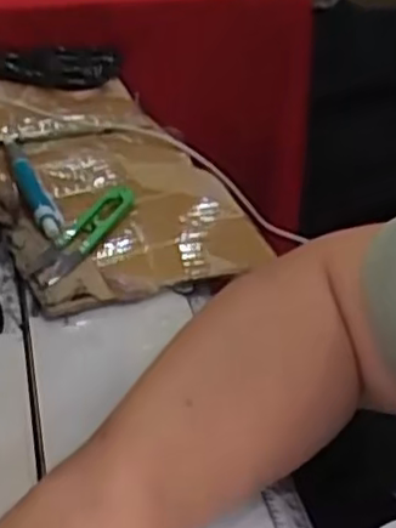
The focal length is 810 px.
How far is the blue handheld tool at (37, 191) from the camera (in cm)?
54.5
